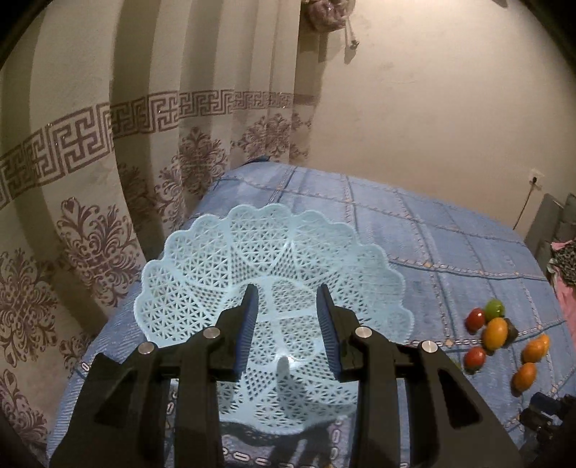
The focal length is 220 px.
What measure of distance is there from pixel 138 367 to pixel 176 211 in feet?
0.892

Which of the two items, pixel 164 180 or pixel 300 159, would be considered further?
pixel 300 159

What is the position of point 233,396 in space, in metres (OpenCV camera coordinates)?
(-0.036, 0.111, 0.121)

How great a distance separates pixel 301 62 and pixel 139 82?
3.057 feet

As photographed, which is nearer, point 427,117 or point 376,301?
point 376,301

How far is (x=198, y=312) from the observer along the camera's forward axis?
18.2 cm

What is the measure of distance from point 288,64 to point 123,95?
562 millimetres

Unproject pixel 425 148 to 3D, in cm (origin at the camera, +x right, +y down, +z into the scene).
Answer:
(72.9, -46.1, 92.4)

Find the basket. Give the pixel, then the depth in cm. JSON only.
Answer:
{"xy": [216, 266], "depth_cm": 21.7}

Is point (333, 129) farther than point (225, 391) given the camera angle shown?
Yes

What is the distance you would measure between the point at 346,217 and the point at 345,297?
0.165m

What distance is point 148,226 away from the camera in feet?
0.928

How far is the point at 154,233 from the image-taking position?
287mm

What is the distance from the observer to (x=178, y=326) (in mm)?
155

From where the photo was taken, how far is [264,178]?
0.434 metres

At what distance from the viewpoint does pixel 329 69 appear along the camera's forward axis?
0.847 meters

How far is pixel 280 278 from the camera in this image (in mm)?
236

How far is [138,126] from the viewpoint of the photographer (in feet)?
0.668
